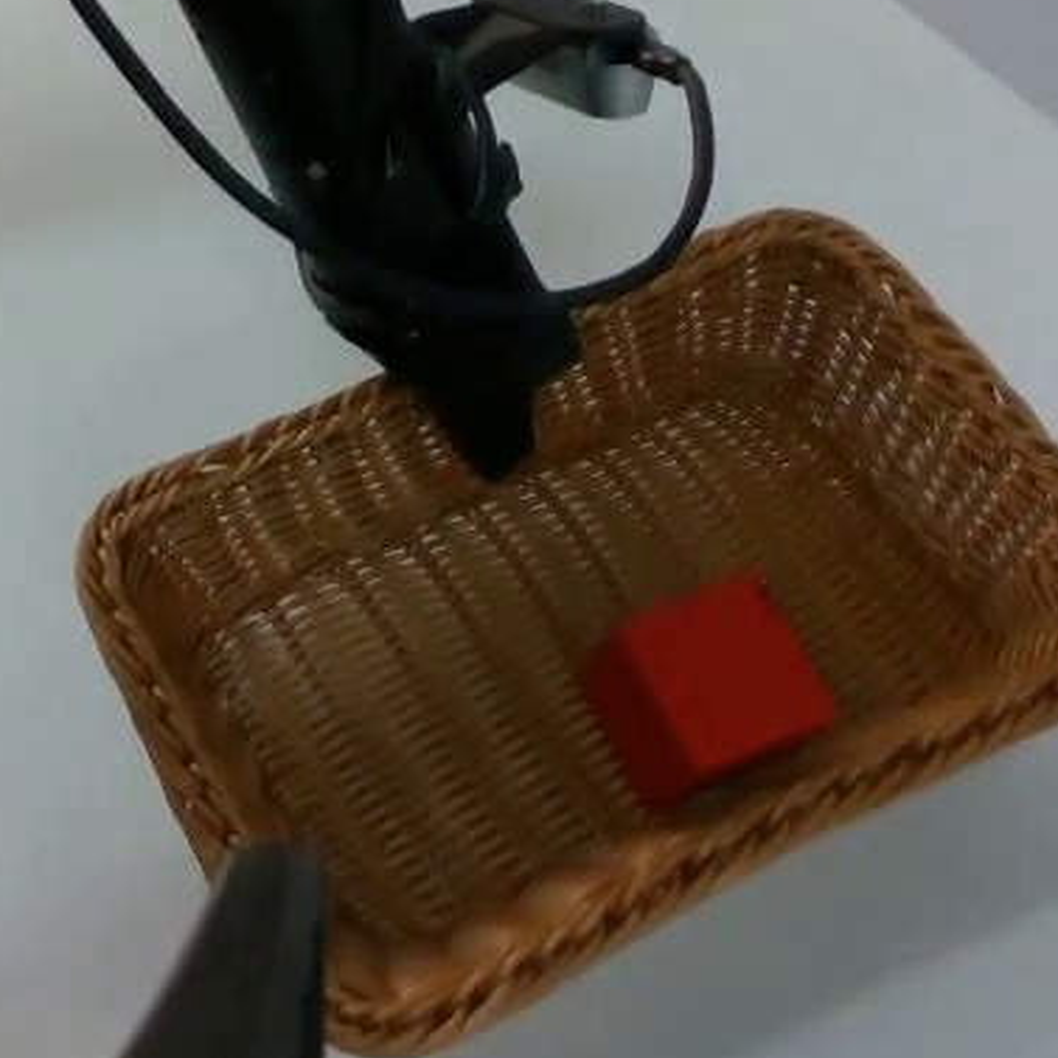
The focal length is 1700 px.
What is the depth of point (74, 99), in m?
0.736
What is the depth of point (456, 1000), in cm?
45.0
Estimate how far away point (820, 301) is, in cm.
59.9
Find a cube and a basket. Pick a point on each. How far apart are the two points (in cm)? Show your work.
Cube: at (708, 683), depth ≈ 50.0 cm
Basket: at (122, 604), depth ≈ 50.9 cm
Gap across the image ≈ 17.4 cm
Depth gap = 50.9 - 50.0 = 0.9 cm
Total distance = sqrt(gap across the image^2 + depth gap^2) = sqrt(17.4^2 + 0.9^2) = 17.4 cm
